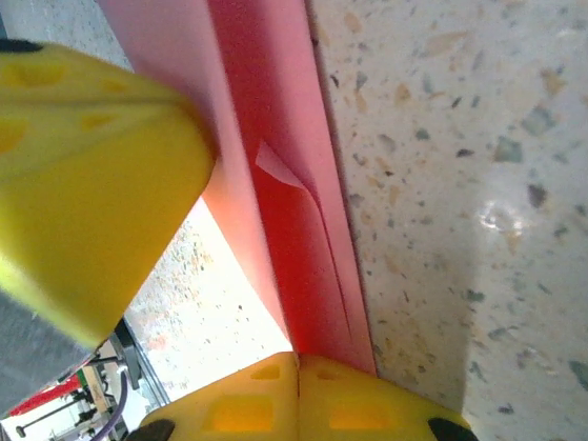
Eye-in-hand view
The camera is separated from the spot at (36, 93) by 6.6 cm.
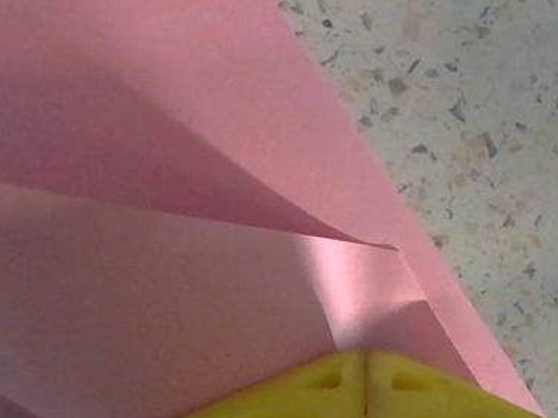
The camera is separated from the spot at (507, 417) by 6.9 cm.
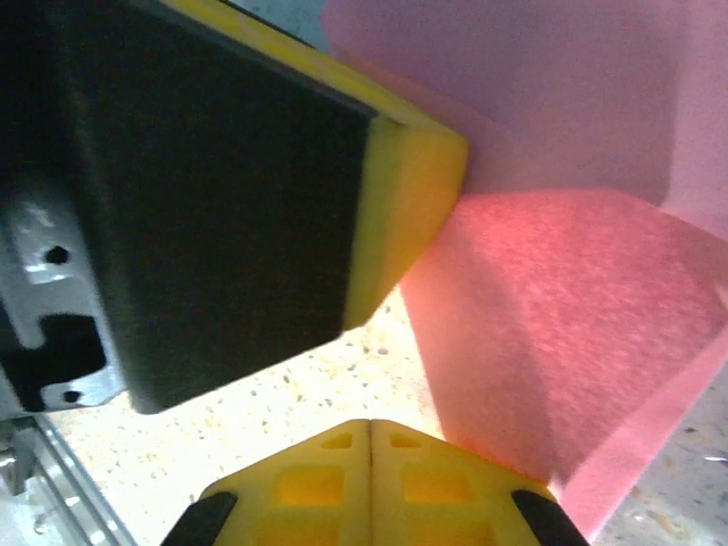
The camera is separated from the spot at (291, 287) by 6.3 cm.
